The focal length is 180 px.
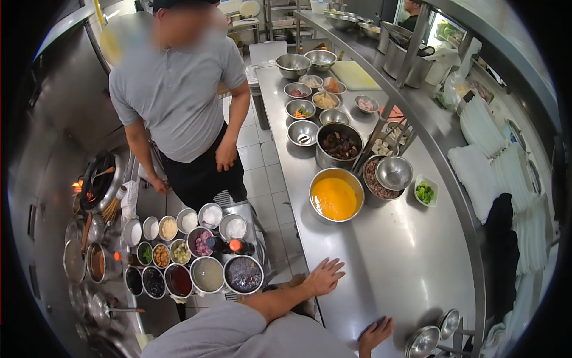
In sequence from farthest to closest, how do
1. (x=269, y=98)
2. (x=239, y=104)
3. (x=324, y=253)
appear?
1. (x=269, y=98)
2. (x=239, y=104)
3. (x=324, y=253)

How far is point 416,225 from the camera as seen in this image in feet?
2.22

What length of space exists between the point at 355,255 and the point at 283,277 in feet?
3.15

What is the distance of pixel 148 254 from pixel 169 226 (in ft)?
0.75

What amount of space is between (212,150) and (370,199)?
0.71m

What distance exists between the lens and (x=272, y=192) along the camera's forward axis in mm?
1748

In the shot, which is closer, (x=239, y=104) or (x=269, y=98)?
(x=239, y=104)

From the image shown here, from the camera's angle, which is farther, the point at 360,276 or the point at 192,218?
the point at 192,218

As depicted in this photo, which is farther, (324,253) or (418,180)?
(418,180)

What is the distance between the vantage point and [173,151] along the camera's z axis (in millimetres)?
613

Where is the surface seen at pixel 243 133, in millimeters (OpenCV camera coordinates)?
(-540, -547, 2116)

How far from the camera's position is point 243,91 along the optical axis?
0.73 meters

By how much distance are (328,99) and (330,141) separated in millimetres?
318

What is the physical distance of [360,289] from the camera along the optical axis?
0.57 metres

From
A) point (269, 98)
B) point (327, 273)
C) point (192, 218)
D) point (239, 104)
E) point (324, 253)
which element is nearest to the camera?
point (327, 273)

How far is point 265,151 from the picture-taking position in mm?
1979

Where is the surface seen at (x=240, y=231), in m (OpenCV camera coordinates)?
(-0.218, 0.232, 0.778)

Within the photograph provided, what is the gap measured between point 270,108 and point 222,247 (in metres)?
0.81

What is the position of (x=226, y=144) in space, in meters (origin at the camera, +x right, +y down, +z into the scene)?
(-0.259, -0.143, 0.726)

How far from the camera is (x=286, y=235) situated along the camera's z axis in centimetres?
155.3

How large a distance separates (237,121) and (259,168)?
3.868 ft

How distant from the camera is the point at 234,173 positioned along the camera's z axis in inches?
47.13

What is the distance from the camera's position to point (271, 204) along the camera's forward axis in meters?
1.68
